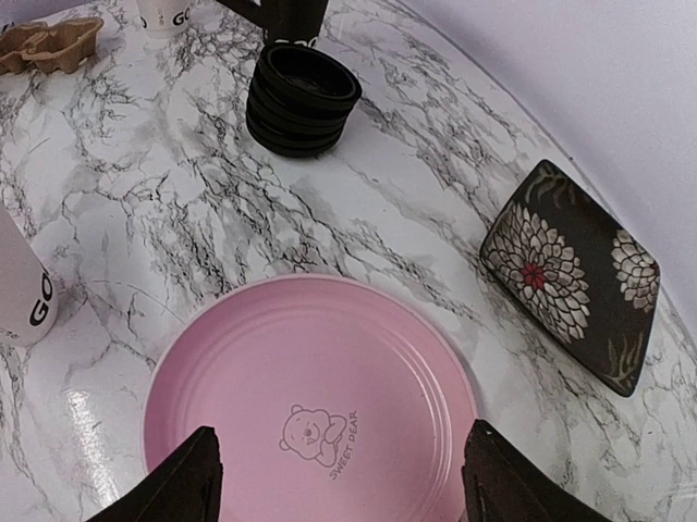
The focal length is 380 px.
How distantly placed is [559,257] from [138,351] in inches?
14.08

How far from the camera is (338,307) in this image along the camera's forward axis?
247 mm

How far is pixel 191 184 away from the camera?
29.3 centimetres

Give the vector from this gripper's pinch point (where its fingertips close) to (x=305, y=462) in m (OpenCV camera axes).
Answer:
(-0.022, 0.070, 0.108)

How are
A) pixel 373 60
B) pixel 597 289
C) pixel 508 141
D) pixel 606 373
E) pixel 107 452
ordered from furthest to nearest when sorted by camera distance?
pixel 373 60 > pixel 508 141 > pixel 597 289 > pixel 606 373 > pixel 107 452

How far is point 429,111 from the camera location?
1.313 ft

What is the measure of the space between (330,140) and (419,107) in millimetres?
151

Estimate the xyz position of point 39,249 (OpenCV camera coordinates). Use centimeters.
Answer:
(-24.4, -0.7, 23.8)

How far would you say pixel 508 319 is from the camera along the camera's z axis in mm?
280

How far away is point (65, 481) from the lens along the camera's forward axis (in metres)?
0.165

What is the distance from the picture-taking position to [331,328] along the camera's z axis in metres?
0.244

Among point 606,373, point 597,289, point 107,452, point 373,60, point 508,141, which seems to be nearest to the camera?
point 107,452

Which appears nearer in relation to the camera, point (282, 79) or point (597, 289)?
point (282, 79)

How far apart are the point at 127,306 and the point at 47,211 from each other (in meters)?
0.131

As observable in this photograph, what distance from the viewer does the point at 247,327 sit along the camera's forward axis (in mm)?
233

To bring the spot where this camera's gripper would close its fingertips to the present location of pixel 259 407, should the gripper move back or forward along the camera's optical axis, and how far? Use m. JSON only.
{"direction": "forward", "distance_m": 0.120}

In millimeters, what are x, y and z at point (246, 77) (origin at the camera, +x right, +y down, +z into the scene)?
(-105, -203, 379)

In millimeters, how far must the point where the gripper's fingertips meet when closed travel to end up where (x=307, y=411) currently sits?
133

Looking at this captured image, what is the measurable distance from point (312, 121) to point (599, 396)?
33.6cm

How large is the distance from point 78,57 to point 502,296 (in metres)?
0.545

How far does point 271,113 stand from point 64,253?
19.9cm

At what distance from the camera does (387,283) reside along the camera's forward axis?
10.95 inches

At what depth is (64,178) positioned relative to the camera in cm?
27.5

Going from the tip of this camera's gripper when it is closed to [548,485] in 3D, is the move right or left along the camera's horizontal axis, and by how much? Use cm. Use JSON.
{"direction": "right", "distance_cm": 4.2}

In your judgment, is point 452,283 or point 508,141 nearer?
point 452,283

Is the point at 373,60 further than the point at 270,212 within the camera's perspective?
Yes

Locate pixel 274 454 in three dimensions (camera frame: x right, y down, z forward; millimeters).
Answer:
(-39, 117, 201)
